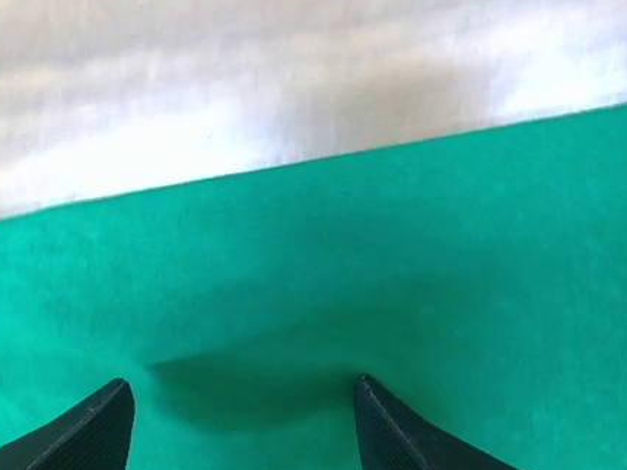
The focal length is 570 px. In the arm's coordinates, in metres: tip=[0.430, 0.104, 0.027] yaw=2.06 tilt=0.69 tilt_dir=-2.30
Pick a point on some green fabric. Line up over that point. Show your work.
Green fabric: at (524, 276)
Going straight down, the gripper lands at: (251, 379)
Gap right in the image ≈ 0.067 m
Gap up in the image ≈ 0.031 m
Image right, in the arm's axes = (cos(yaw), sin(yaw)) = (cos(2.06), sin(2.06)) = (-0.470, 0.883)
Image up, in the arm's axes = (-sin(yaw), cos(yaw)) = (-0.883, -0.470)
Move = gap right × image right + gap up × image up = 0.067 × (-0.470, 0.883) + 0.031 × (-0.883, -0.470) = (-0.059, 0.045) m
Target = tip + move = (0.430, 0.104) + (-0.059, 0.045) = (0.371, 0.149) m
Length of the move = √((-0.059)² + 0.045²) = 0.074 m
Lined up already (within 0.02 m)? 0.074 ≥ 0.02, so no
